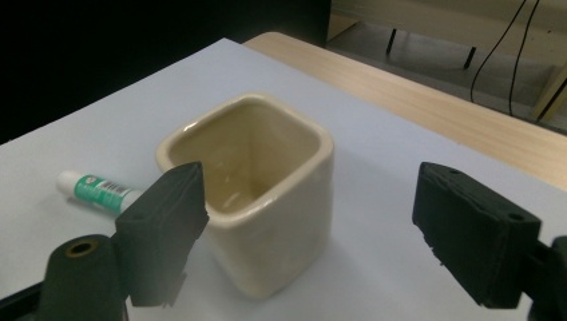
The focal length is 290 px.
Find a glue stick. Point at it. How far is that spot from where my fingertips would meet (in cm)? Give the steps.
Where the fingertips would meet: pixel (305, 182), depth: about 11.2 cm
Glue stick: pixel (87, 187), depth: about 25.8 cm
Ahead = object depth - fingertip depth = 25.8 - 11.2 = 14.6 cm
Right of the fingertips: about -18.3 cm
Down from the fingertips: about 1.6 cm
Straight-line distance = sqrt(ahead^2 + right^2 + down^2) = sqrt(14.6^2 + (-18.3)^2 + 1.6^2) = 23.5 cm
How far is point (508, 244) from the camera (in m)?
0.064
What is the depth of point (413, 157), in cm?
27.5
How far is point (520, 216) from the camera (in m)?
0.064
